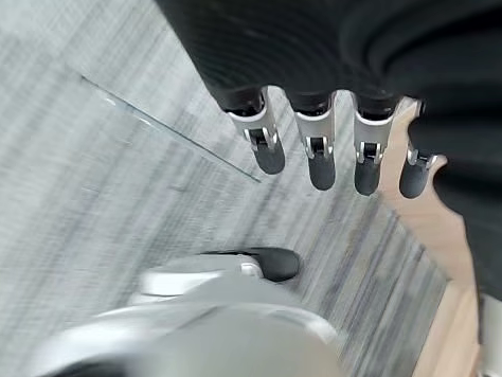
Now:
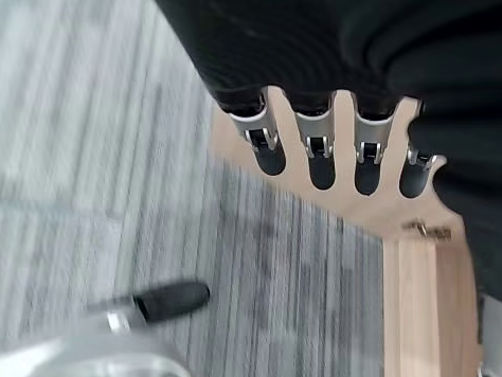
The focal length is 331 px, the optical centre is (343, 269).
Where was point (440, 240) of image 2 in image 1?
hidden
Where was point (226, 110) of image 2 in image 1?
on the gripper
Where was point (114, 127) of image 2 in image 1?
hidden
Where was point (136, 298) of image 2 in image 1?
[245, 253]
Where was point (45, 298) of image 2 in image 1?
[177, 223]
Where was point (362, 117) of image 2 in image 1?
on the gripper
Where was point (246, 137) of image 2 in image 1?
on the gripper
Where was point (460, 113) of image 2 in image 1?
on the gripper
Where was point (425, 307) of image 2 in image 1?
[463, 358]
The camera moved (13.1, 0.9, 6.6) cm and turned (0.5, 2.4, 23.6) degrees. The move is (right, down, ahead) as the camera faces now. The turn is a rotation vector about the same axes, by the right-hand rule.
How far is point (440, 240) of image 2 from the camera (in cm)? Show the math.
In image 1: hidden, so can't triangulate
Estimated depth ≈ 70.3 cm
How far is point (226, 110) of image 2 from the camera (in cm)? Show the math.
In image 1: it moves with the camera, so can't triangulate
Estimated depth ≈ 12.0 cm
